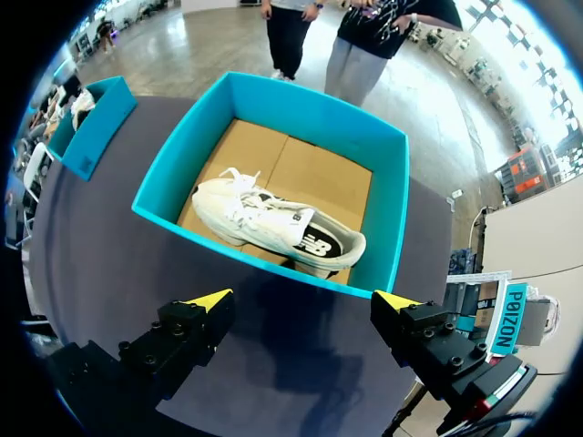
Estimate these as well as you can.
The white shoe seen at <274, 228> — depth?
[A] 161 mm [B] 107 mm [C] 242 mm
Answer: [C]
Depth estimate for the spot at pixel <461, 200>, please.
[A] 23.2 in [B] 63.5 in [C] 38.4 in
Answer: [B]
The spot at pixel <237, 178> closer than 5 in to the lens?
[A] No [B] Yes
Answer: [A]
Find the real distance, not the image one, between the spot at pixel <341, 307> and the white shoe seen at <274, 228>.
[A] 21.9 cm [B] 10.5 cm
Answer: [A]
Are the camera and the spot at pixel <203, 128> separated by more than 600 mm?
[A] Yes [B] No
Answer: [B]
